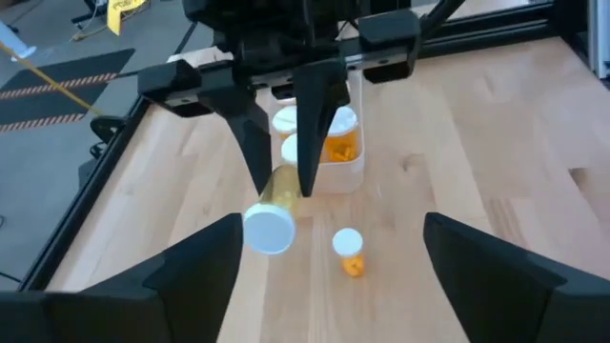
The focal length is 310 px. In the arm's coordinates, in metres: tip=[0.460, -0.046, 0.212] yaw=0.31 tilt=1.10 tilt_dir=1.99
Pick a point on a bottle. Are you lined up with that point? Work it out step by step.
Bottle: pixel (270, 224)
Going straight down, the gripper lands: below the picture
Gap right in the picture ≈ -0.034 m
Gap up in the picture ≈ 0.022 m
Picture right, in the arm's axes = (cos(yaw), sin(yaw)) = (cos(0.31), sin(0.31)) = (0.952, 0.305)
Picture up, in the arm's axes = (-sin(yaw), cos(yaw)) = (-0.305, 0.952)
Move = gap right × picture right + gap up × picture up = -0.034 × (0.952, 0.305) + 0.022 × (-0.305, 0.952) = (-0.039, 0.011) m
Target = tip + move = (0.460, -0.046) + (-0.039, 0.011) = (0.421, -0.035) m
Distance to move = √((-0.039)² + 0.011²) = 0.041 m
Lined up (within 0.02 m)? 0.041 ≥ 0.02, so no
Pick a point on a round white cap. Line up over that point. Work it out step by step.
Round white cap: pixel (284, 119)
Going straight down, the gripper lands: below the picture
Gap right in the picture ≈ -0.069 m
Gap up in the picture ≈ 0.248 m
Picture right, in the arm's axes = (cos(yaw), sin(yaw)) = (cos(0.31), sin(0.31)) = (0.952, 0.305)
Picture up, in the arm's axes = (-sin(yaw), cos(yaw)) = (-0.305, 0.952)
Move = gap right × picture right + gap up × picture up = -0.069 × (0.952, 0.305) + 0.248 × (-0.305, 0.952) = (-0.141, 0.215) m
Target = tip + move = (0.460, -0.046) + (-0.141, 0.215) = (0.319, 0.169) m
Distance to move = √((-0.141)² + 0.215²) = 0.257 m
Lined up to begin with (within 0.02 m)? 0.257 ≥ 0.02, so no
